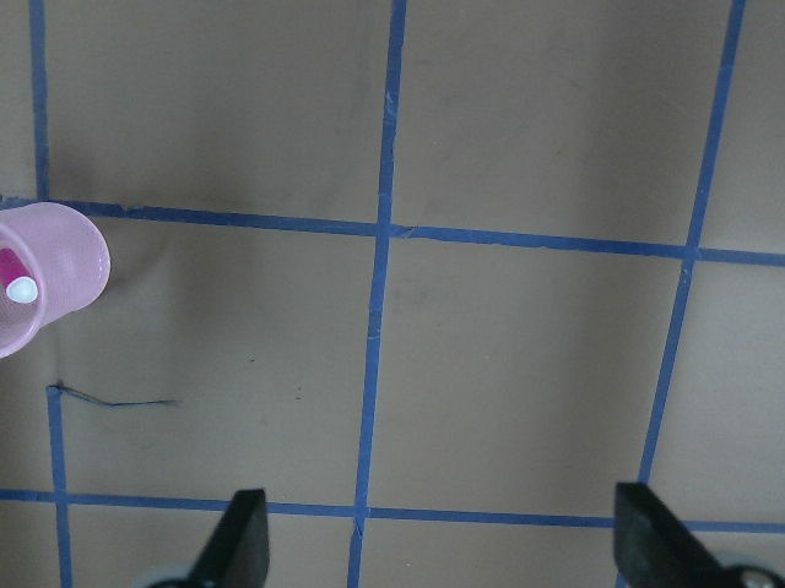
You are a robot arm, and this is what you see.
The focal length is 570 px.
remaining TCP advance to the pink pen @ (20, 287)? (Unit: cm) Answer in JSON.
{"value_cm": 15.2}
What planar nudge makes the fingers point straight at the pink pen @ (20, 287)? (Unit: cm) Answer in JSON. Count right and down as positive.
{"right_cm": -21.6, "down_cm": -4.8}
